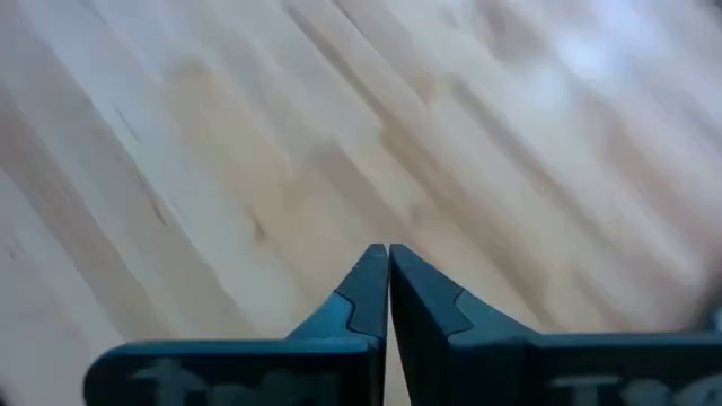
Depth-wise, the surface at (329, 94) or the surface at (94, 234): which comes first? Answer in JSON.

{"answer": "surface at (94, 234)"}

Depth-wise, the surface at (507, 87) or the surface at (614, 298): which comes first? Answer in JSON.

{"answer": "surface at (614, 298)"}

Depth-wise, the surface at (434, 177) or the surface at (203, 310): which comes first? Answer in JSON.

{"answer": "surface at (203, 310)"}

